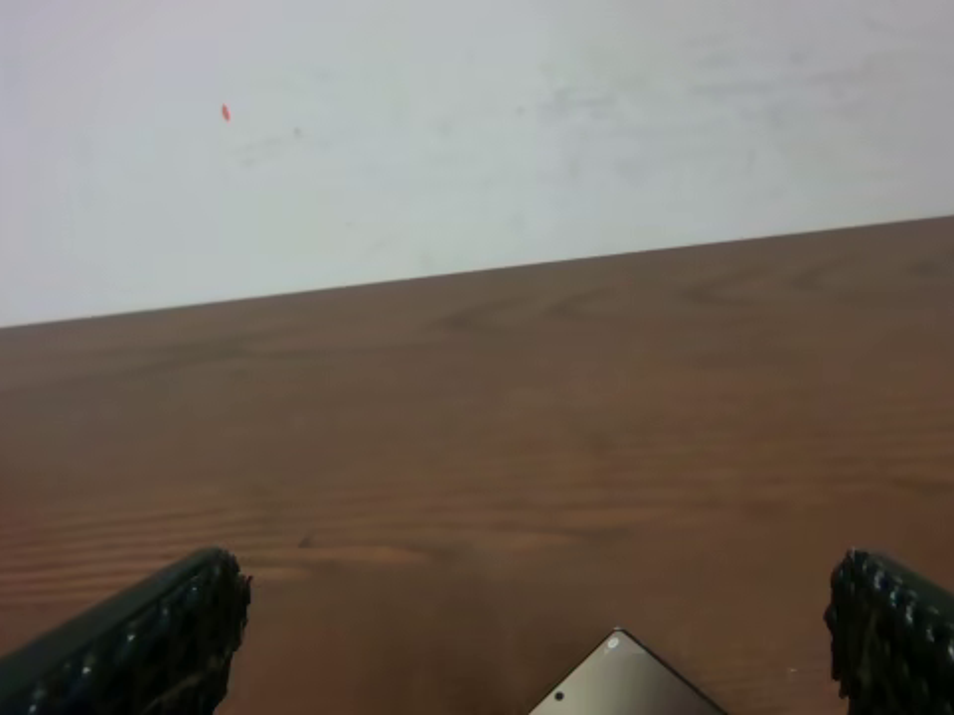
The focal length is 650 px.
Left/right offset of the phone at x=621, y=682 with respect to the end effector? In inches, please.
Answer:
Right by 1.2 inches
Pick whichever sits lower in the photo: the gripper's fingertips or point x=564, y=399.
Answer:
The gripper's fingertips
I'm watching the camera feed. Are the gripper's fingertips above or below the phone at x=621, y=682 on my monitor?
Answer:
Above
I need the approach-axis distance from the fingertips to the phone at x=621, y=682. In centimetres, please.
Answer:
Approx. 9.3 centimetres
